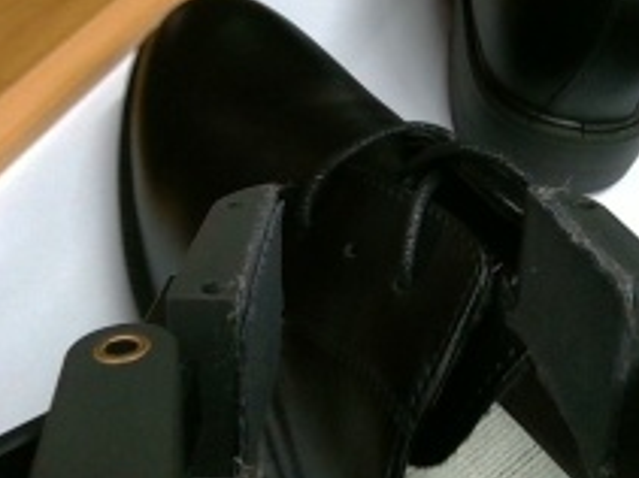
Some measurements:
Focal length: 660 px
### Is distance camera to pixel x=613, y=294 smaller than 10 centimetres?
Yes.

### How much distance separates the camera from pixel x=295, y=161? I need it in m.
Pixel x=295, y=161 sits about 0.185 metres away.

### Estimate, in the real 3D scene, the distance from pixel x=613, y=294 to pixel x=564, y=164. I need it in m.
It comes to 0.180 metres.

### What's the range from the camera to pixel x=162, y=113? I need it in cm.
The depth is 22.5 centimetres.

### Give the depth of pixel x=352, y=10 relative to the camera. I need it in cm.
30.5 centimetres, roughly.

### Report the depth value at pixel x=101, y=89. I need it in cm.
27.0 centimetres.

